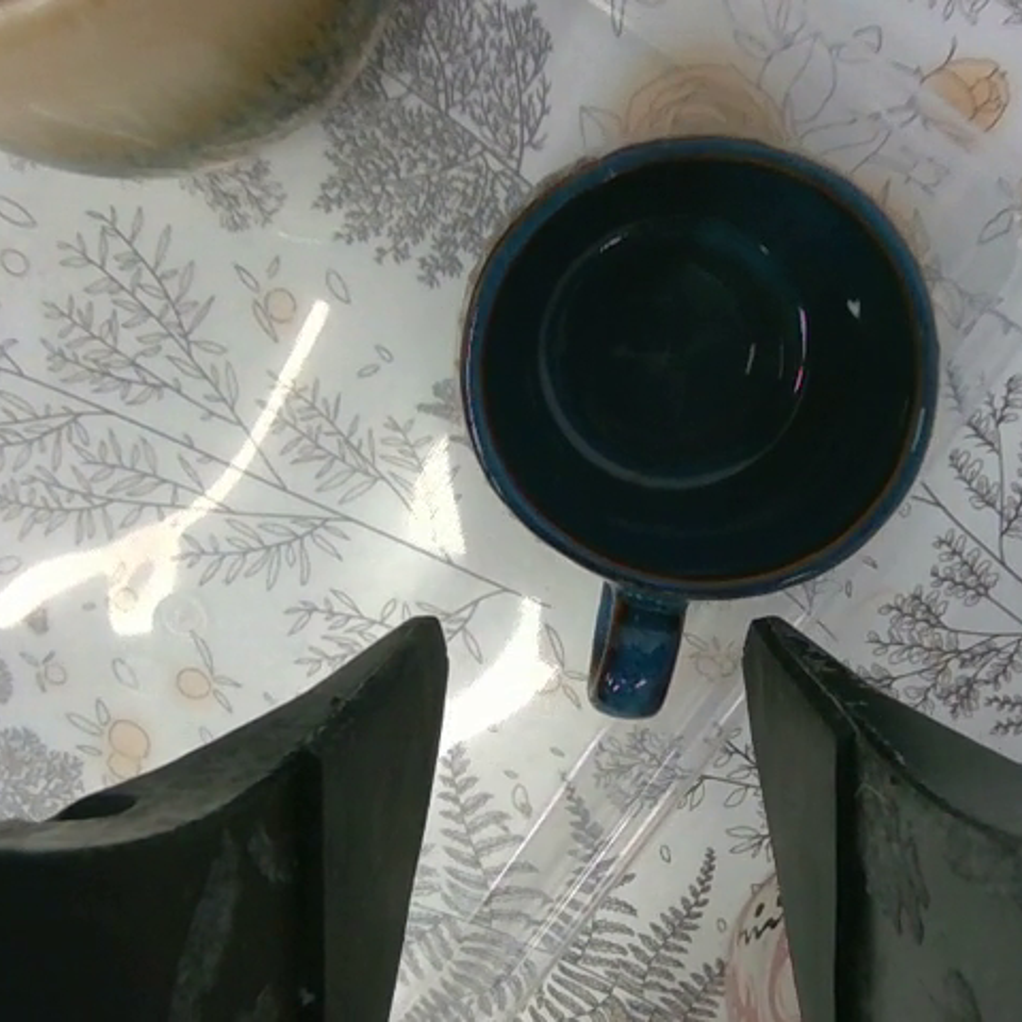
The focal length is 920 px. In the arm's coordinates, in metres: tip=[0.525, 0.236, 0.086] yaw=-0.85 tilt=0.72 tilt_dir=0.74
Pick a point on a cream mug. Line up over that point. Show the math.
Cream mug: pixel (109, 86)
Spot straight below the gripper: (596, 608)
Offset right in the picture ≈ -0.068 m
Offset up in the picture ≈ 0.083 m
Picture right, in the arm's axes = (cos(yaw), sin(yaw)) = (cos(-0.85), sin(-0.85)) = (0.660, -0.751)
Picture up, in the arm's axes = (-sin(yaw), cos(yaw)) = (0.751, 0.660)
Move = offset right × picture right + offset up × picture up = -0.068 × (0.660, -0.751) + 0.083 × (0.751, 0.660) = (0.017, 0.106) m
Goal = tip + move = (0.525, 0.236) + (0.017, 0.106) = (0.542, 0.342) m
Length of the move = √(0.017² + 0.106²) = 0.107 m
Lined up before the move (within 0.02 m)? 0.107 ≥ 0.02, so no
